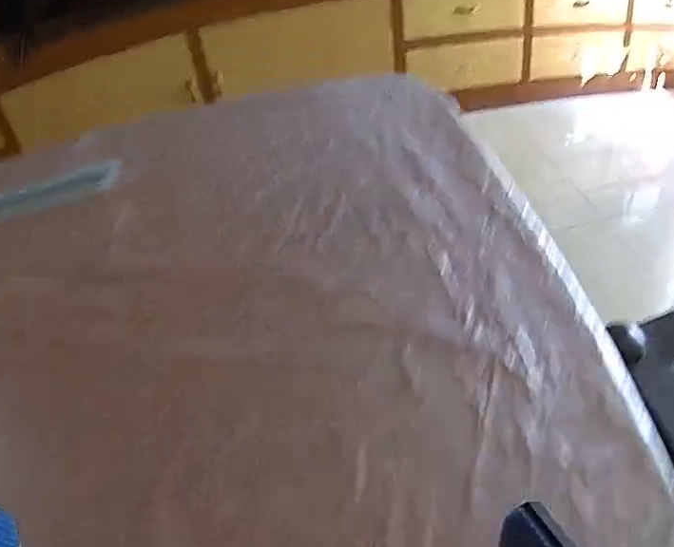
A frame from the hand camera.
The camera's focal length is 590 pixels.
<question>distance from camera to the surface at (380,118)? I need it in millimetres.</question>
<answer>approx. 350 millimetres</answer>
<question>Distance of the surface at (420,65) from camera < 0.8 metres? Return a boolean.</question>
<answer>false</answer>
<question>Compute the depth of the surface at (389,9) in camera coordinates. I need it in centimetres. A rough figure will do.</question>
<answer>approx. 155 centimetres</answer>
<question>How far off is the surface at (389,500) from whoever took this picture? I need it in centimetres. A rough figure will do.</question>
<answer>approx. 18 centimetres</answer>
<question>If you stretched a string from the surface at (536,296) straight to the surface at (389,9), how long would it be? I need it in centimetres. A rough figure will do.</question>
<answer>approx. 152 centimetres</answer>
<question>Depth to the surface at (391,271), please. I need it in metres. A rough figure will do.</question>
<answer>approx. 0.25 metres</answer>
